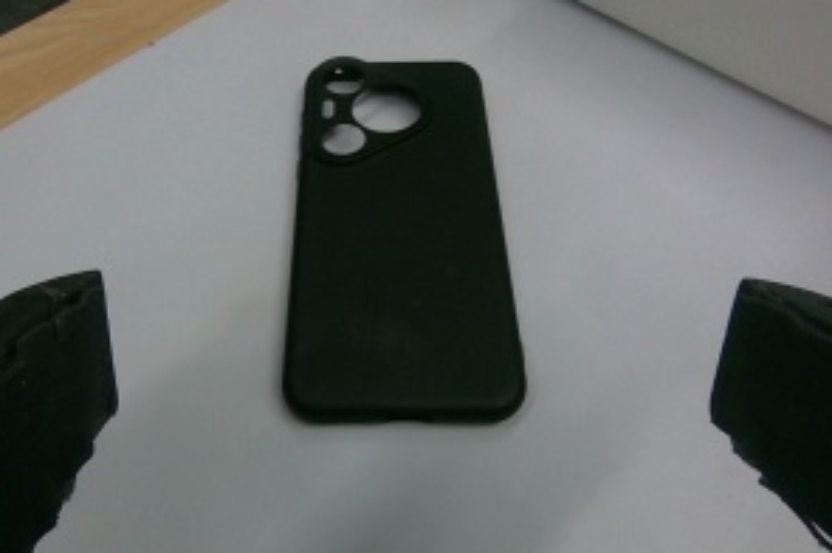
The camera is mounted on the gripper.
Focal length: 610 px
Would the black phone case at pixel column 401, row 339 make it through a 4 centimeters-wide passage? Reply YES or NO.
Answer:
NO
